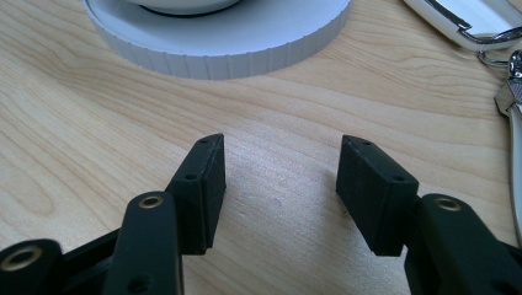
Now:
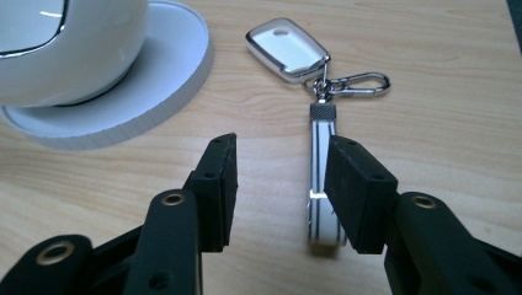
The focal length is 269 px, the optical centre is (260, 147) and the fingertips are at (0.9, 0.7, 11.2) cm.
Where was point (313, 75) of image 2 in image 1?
[501, 46]
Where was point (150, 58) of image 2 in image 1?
out of view
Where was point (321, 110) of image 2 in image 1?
[518, 92]
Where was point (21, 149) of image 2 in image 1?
[103, 60]
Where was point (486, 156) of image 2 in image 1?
out of view
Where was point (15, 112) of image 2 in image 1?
[97, 6]
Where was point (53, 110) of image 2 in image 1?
[147, 14]
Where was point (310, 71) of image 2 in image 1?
[501, 40]
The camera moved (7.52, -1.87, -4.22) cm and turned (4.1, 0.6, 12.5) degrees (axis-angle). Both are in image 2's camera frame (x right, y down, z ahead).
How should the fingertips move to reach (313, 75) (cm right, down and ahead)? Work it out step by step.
Same point in image 1: (501, 46)
Lens distortion: small
Corrected for the turn = (501, 46) rotated by (-4.1, -0.6, -12.5) degrees = (465, 21)
Disparity in x = 465 − 313 = 152 px
Pixels from centre = 465 − 260 = 205 px
Depth = (focal length × move right − pixels from centre × move ahead) ÷ disparity = (269 × 7.52 − 205 × (-4.22)) ÷ 152 = (2022.88 − (-865.1)) ÷ 152 = 2887.98 ÷ 152 = 19.0 cm
Right of the camera = (x − centre x) × depth ÷ focal length = (313 − 260) × 19.0 ÷ 269 = 3.7 cm
Down from the camera = (y − centre y) × depth ÷ focal length = (75 − 147) × 19.0 ÷ 269 = -5.1 cm
Offset = (right, down, depth) − fingertips = (3.7, -5.1, 19.0) − (0.9, 0.7, 11.2) = (2.8, -5.8, 7.8) cm
Is that point where the fingertips would close? no
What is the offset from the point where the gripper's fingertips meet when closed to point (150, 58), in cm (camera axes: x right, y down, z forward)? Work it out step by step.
Same point in image 1: out of view, so can't triangulate
Depth by eye ≈ 20.9 cm
Right of the camera = (x − centre x) × depth ÷ focal length = (150 − 260) × 20.9 ÷ 269 = -8.5 cm
Down from the camera = (y − centre y) × depth ÷ focal length = (58 − 147) × 20.9 ÷ 269 = -6.9 cm
Offset = (right, down, depth) − fingertips = (-8.5, -6.9, 20.9) − (0.9, 0.7, 11.2) = (-9.4, -7.6, 9.7) cm
Is that point where the fingertips would close? no
